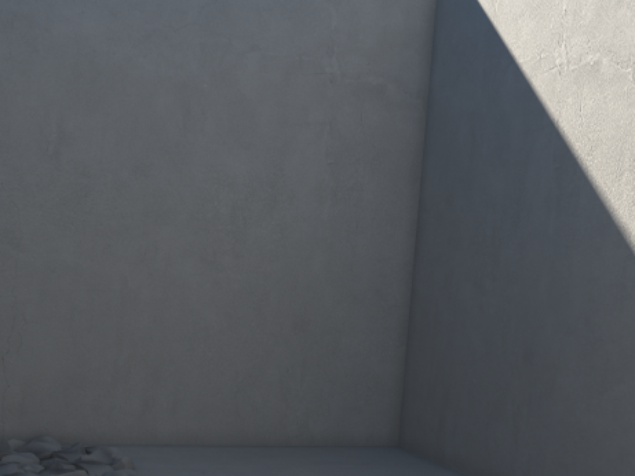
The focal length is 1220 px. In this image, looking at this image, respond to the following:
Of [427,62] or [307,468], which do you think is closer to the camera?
[307,468]

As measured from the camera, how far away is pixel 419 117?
660 cm

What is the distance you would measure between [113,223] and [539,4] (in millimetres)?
2284

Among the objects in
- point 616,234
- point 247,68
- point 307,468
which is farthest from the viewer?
point 247,68

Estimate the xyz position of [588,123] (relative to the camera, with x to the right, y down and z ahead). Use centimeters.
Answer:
(117, -50, 518)

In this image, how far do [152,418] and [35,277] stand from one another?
0.90 meters

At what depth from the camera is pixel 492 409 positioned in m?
5.72

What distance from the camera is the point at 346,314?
6.47 meters

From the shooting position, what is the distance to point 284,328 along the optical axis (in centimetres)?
634

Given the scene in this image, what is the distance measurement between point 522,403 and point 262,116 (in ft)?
6.55

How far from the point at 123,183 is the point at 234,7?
1052mm

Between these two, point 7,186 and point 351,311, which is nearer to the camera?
point 7,186

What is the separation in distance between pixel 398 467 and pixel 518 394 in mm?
804

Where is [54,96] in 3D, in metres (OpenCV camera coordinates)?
(-1.23, -0.66, 5.89)

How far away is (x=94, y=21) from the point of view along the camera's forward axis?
5950 mm

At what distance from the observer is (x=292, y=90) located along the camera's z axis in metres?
6.33

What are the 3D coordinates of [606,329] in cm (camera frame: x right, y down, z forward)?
(119, 38, 493)

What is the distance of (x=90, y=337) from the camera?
19.6 feet

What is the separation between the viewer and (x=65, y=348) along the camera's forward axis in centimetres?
594

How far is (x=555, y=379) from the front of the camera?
5241 millimetres

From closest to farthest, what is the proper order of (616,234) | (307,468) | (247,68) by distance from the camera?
(616,234), (307,468), (247,68)

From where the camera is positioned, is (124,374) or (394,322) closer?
(124,374)

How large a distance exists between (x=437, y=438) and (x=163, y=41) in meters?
2.41
